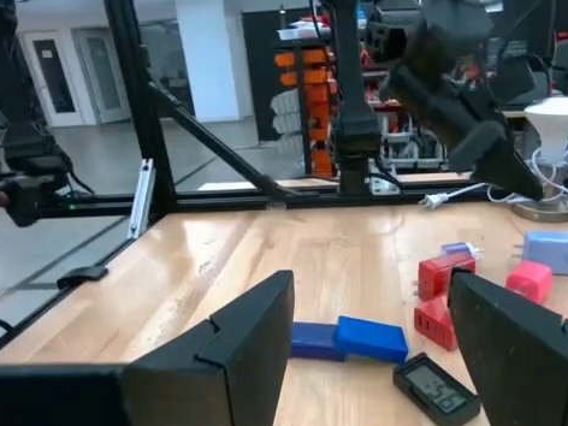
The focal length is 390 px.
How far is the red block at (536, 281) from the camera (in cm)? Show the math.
Physical span ≈ 4.3 cm
Edges: (514, 270), (550, 289)
Span in the image = √((550 − 514)² + (289 − 270)²) = 41 px
Depth = focal length × physical span / span in the image = 390 × 4.3 / 41 = 40.9 cm
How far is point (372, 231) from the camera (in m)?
0.60
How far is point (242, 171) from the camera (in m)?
0.70
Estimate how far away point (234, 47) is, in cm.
490.9
